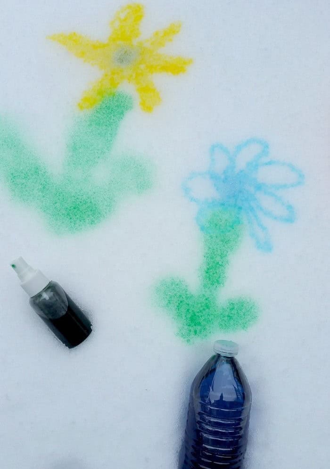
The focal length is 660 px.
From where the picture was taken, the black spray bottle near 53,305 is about 70 centimeters away.
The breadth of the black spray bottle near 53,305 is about 4 centimeters.
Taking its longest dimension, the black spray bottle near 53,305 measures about 11 centimeters.
